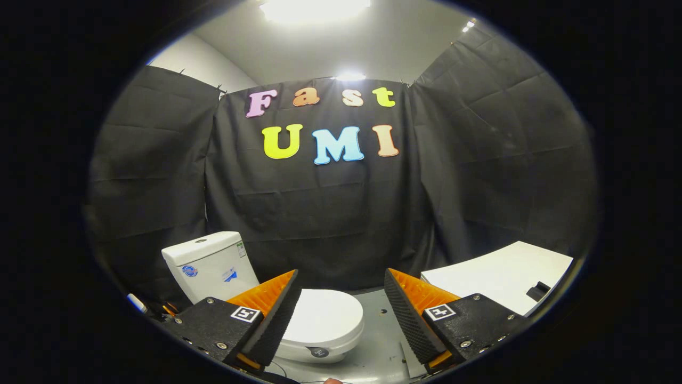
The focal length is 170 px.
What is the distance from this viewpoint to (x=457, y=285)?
29.9 centimetres

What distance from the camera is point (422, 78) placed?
1041 millimetres

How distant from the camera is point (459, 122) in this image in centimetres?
81.2

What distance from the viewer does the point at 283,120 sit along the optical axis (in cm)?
123.3

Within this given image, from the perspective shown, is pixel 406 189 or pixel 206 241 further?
pixel 406 189

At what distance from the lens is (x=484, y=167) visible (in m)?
0.68

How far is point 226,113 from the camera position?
111.1 cm

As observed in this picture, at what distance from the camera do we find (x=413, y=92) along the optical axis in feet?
4.03

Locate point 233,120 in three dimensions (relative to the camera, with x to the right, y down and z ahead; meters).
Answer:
(-0.975, -0.783, 1.131)

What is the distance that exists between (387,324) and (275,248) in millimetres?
923

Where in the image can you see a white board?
(500,274)

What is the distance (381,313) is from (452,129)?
136.8cm

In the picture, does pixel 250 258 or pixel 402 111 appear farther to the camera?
pixel 402 111

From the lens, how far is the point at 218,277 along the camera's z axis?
1.337 ft

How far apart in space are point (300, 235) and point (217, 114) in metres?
1.44

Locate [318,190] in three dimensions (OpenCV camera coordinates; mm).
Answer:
(-192, -67, 1190)

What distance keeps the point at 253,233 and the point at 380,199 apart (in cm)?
95.8

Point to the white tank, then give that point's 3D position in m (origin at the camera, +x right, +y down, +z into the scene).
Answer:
[210,264], at (-0.439, 0.242, 0.396)

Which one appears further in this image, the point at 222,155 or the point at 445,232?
the point at 222,155
